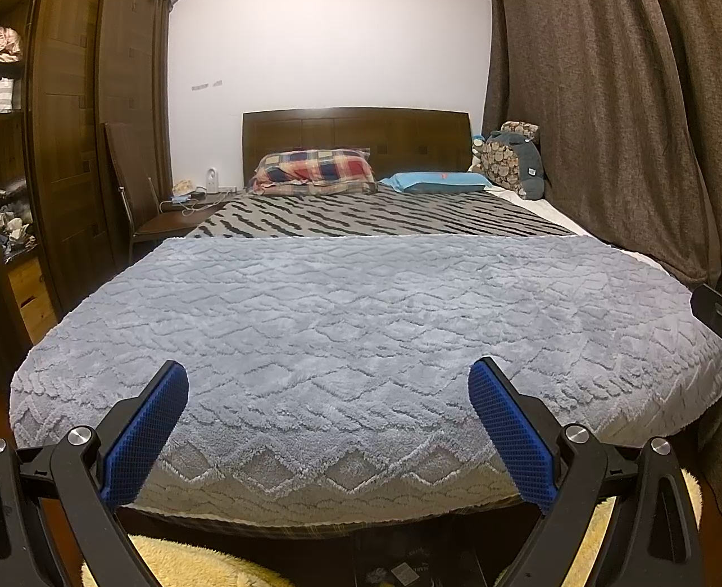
Compared with the surface at (223, 306), is the surface at (531, 55) farther from the camera? yep
Given the surface at (39, 252) and the surface at (223, 17), return the one farther from the camera. Looks like the surface at (223, 17).
If I'm looking through this camera, how far away is the surface at (370, 432)? 0.37 m from the camera.
From the camera, how far is the surface at (158, 144)? It's about 1.83 m away.
The surface at (407, 147) is how far from the camera? It's 2.05 m away.
How far apart are the surface at (223, 306) and the surface at (531, 55) in real space, point to point? Somewhere around 2.03 m.
